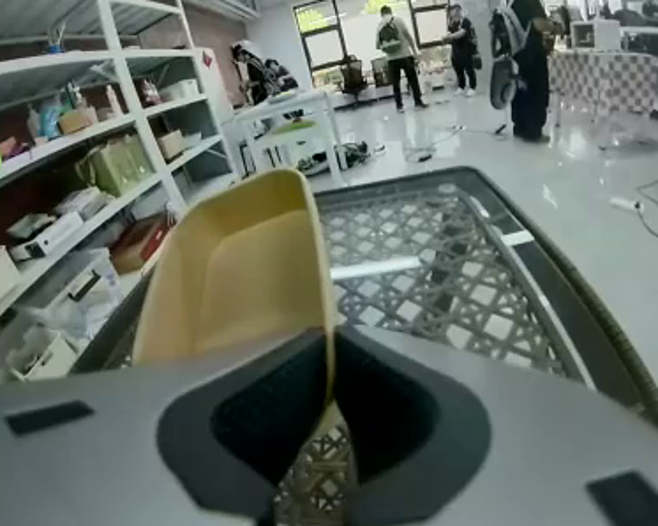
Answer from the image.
What's the depth to the container at (226, 276)?
[A] 4.6 in [B] 6.9 in
[B] 6.9 in
What is the depth value of pixel (316, 265)?
[A] 6.3 in [B] 4.1 in [C] 2.7 in
[A] 6.3 in
What's the depth of pixel (452, 147) in this frame?
[A] 84.8 in [B] 167.0 in [C] 329.0 in
[A] 84.8 in
